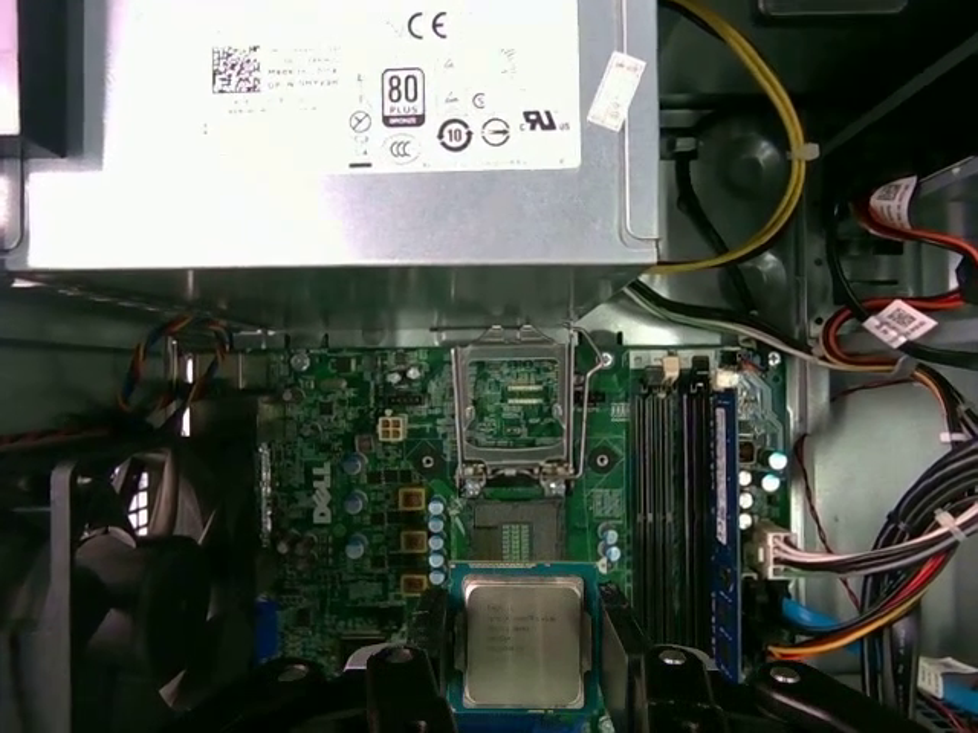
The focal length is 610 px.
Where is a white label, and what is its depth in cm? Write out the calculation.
Position in the image: (369, 84)
Opposite edges: (202, 87), (578, 87)
Apparent size = 578 - 202 = 376 px
Actual size ≈ 7.6 cm
Depth = focal length * actual size / apparent size = 610 * 7.6 / 376 = 12.3 cm
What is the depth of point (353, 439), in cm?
26.2
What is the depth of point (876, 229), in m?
0.21
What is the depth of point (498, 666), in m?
0.15
